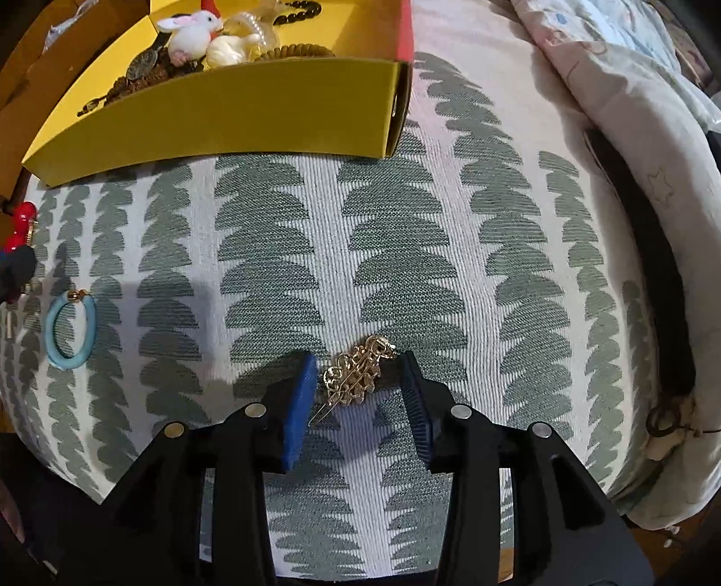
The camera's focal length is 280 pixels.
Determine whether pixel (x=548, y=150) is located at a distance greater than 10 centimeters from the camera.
Yes.

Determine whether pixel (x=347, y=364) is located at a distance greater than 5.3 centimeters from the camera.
Yes.

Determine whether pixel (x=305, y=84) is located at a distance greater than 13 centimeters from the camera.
No.

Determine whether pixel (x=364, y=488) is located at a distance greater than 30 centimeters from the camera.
No.

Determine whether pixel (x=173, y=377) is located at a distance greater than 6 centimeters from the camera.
Yes.

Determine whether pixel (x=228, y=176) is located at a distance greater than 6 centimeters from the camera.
Yes.

